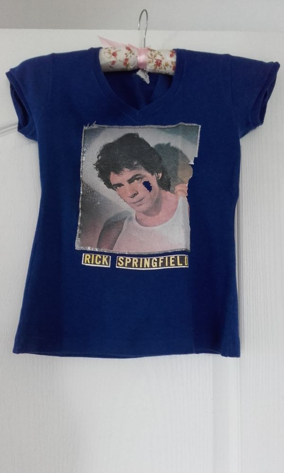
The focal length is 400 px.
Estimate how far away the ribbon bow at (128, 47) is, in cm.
78.0
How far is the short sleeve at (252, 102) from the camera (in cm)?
78.5
